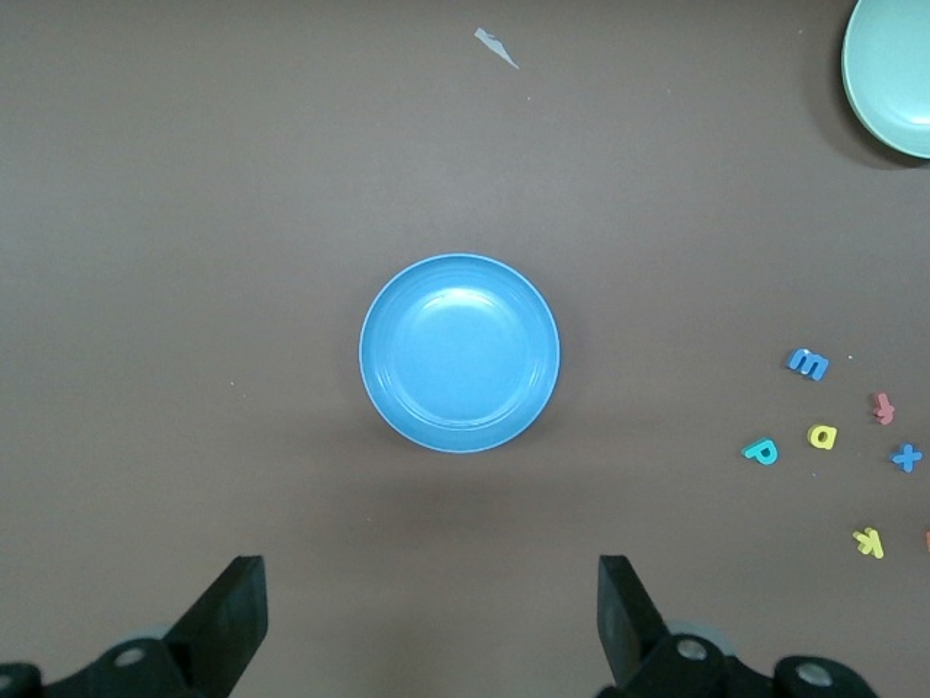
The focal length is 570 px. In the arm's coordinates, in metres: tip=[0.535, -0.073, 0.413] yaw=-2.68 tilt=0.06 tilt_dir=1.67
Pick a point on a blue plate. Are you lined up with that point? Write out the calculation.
Blue plate: pixel (459, 335)
Spot straight below the gripper: (468, 357)
Error right in the image ≈ -0.008 m
Error up in the image ≈ 0.023 m
Image right, in the arm's axes = (cos(yaw), sin(yaw)) = (cos(-2.68), sin(-2.68)) = (-0.895, -0.445)
Image up, in the arm's axes = (-sin(yaw), cos(yaw)) = (0.445, -0.895)
Move = error right × image right + error up × image up = -0.008 × (-0.895, -0.445) + 0.023 × (0.445, -0.895) = (0.017, -0.017) m
Target = tip + move = (0.535, -0.073) + (0.017, -0.017) = (0.552, -0.090) m
Length of the move = √(0.017² + (-0.017)²) = 0.024 m
Lined up (within 0.02 m)? 0.024 ≥ 0.02, so no
